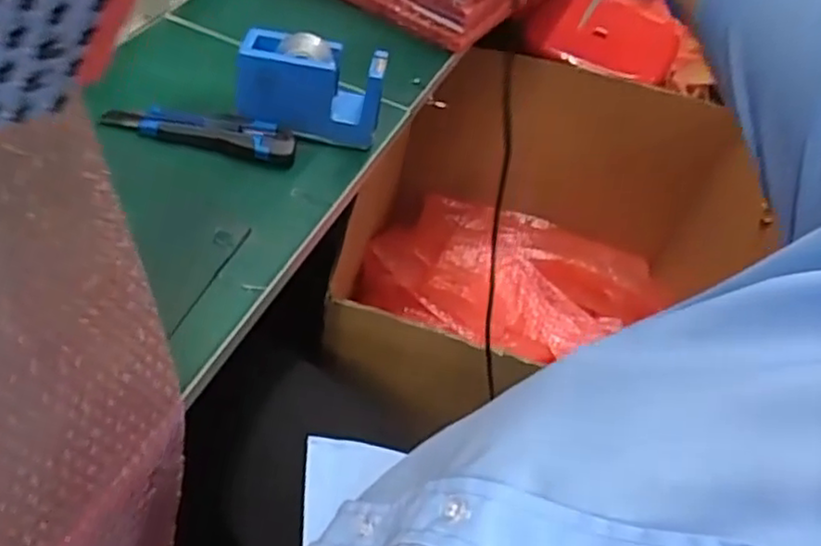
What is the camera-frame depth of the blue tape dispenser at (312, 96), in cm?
62.1
